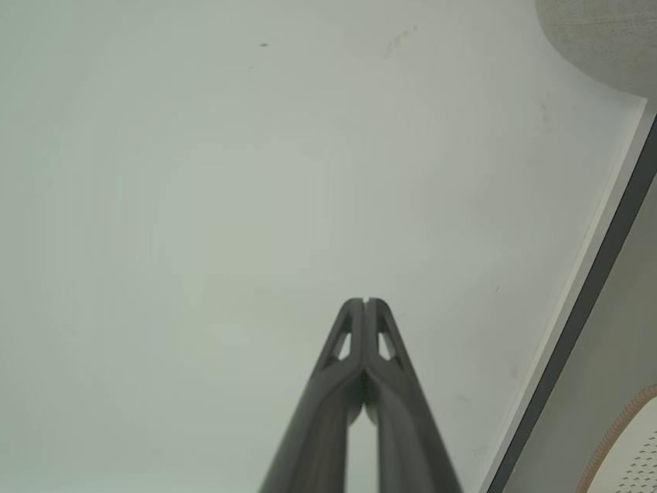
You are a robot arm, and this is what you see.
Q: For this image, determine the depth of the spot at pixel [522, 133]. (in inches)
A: 20.0 in, roughly.
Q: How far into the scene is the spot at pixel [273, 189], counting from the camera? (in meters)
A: Depth: 0.522 m.
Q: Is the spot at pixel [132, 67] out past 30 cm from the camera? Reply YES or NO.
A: YES.
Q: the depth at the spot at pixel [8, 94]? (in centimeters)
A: The camera is 47.2 cm from the spot at pixel [8, 94].
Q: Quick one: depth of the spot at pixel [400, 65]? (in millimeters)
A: I'd estimate 475 mm.
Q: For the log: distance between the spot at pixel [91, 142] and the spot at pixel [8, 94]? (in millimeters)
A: 100 mm or so.
